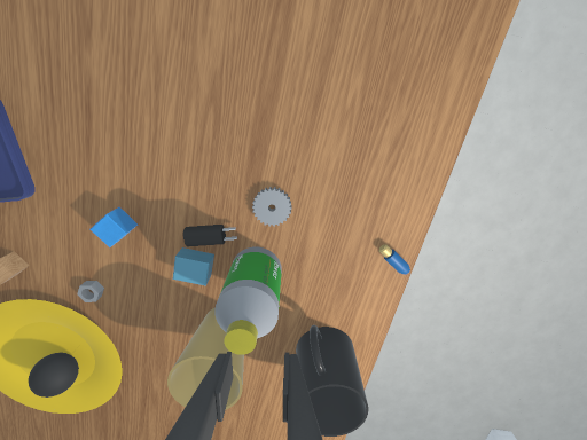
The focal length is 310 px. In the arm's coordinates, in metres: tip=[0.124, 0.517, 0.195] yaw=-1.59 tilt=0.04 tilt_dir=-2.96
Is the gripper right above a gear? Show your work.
Gear: pixel (268, 212)
Where the gripper would land: (280, 207)
Offset right in the image ≈ -0.014 m
Offset up in the image ≈ -0.006 m
Image right, in the arm's axes = (cos(yaw), sin(yaw)) = (cos(-1.59), sin(-1.59)) = (-0.019, -1.000)
Image up, in the arm's axes = (-sin(yaw), cos(yaw)) = (1.000, -0.019)
Move = offset right · image right + offset up · image up = -0.014 · (-0.019, -1.000) + (-0.006) · (1.000, -0.019) = (-0.006, 0.014) m
Target = tip + move = (0.124, 0.517) + (-0.006, 0.014) = (0.118, 0.531) m
Length of the move = √((-0.006)² + 0.014²) = 0.015 m
Lined up (within 0.02 m)? 0.015 < 0.02, so yes
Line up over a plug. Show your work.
Plug: pixel (206, 235)
Where the gripper would land: (280, 207)
Offset right in the image ≈ -0.089 m
Offset up in the image ≈ -0.034 m
Image right, in the arm's axes = (cos(yaw), sin(yaw)) = (cos(-1.59), sin(-1.59)) = (-0.019, -1.000)
Image up, in the arm's axes = (-sin(yaw), cos(yaw)) = (1.000, -0.019)
Move = offset right · image right + offset up · image up = -0.089 · (-0.019, -1.000) + (-0.034) · (1.000, -0.019) = (-0.032, 0.090) m
Target = tip + move = (0.124, 0.517) + (-0.032, 0.090) = (0.092, 0.607) m
Length of the move = √((-0.032)² + 0.090²) = 0.096 m
Lined up to begin with (within 0.02 m)? 0.096 ≥ 0.02, so no
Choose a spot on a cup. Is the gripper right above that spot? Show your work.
Cup: pixel (197, 368)
Where the gripper would land: (280, 207)
Offset right in the image ≈ -0.105 m
Offset up in the image ≈ -0.203 m
Image right, in the arm's axes = (cos(yaw), sin(yaw)) = (cos(-1.59), sin(-1.59)) = (-0.019, -1.000)
Image up, in the arm's axes = (-sin(yaw), cos(yaw)) = (1.000, -0.019)
Move = offset right · image right + offset up · image up = -0.105 · (-0.019, -1.000) + (-0.203) · (1.000, -0.019) = (-0.201, 0.109) m
Target = tip + move = (0.124, 0.517) + (-0.201, 0.109) = (-0.077, 0.626) m
Length of the move = √((-0.201)² + 0.109²) = 0.229 m
Lined up (within 0.02 m)? 0.229 ≥ 0.02, so no
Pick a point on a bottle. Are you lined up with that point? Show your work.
Bottle: pixel (249, 299)
Where the gripper would land: (280, 207)
Offset right in the image ≈ -0.027 m
Offset up in the image ≈ -0.067 m
Image right, in the arm's axes = (cos(yaw), sin(yaw)) = (cos(-1.59), sin(-1.59)) = (-0.019, -1.000)
Image up, in the arm's axes = (-sin(yaw), cos(yaw)) = (1.000, -0.019)
Move = offset right · image right + offset up · image up = -0.027 · (-0.019, -1.000) + (-0.067) · (1.000, -0.019) = (-0.066, 0.028) m
Target = tip + move = (0.124, 0.517) + (-0.066, 0.028) = (0.058, 0.545) m
Length of the move = √((-0.066)² + 0.028²) = 0.072 m
Lined up (within 0.02 m)? 0.072 ≥ 0.02, so no
